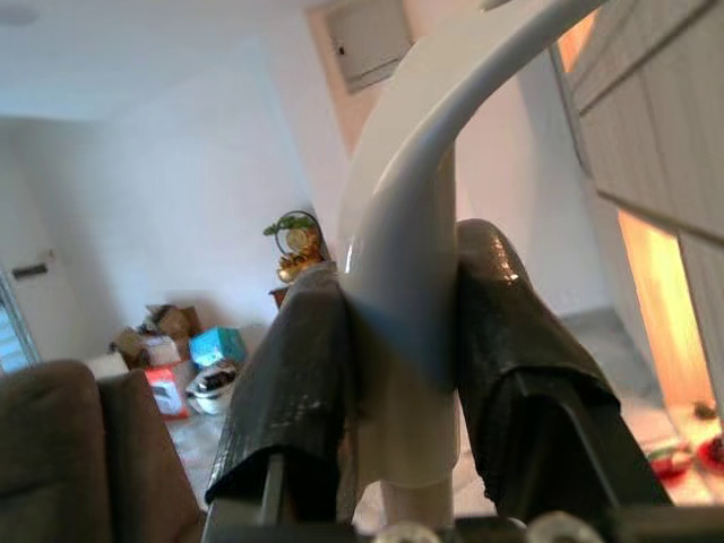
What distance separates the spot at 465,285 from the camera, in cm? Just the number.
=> 7.6
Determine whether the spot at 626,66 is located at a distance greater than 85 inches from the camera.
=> nope
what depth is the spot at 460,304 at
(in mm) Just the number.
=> 76
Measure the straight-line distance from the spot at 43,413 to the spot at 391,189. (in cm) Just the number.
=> 105.2
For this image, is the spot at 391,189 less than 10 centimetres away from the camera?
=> yep
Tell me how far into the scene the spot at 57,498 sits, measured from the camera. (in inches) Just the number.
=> 33.7
